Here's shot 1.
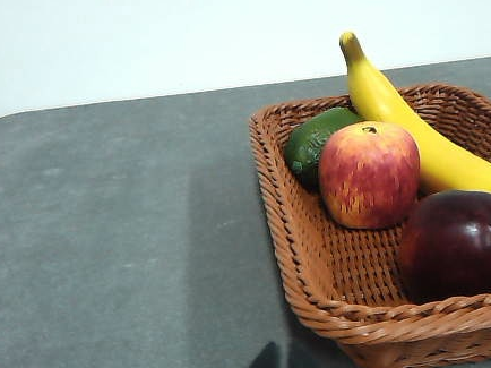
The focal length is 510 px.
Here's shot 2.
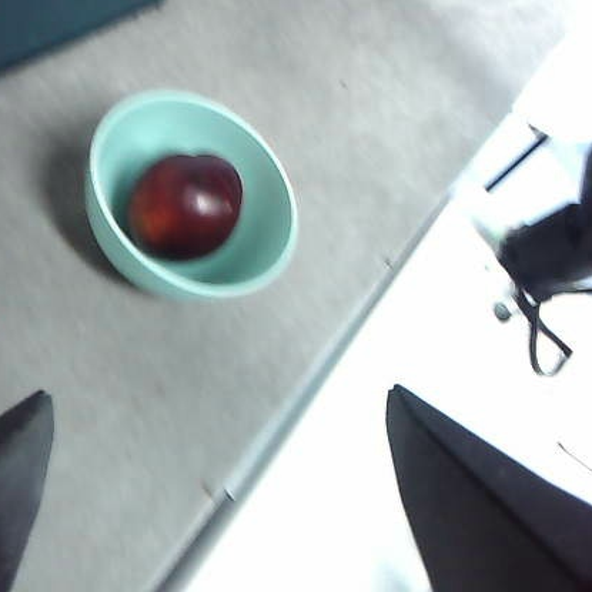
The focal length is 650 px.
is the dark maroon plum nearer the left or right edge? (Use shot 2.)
left
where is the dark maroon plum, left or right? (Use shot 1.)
right
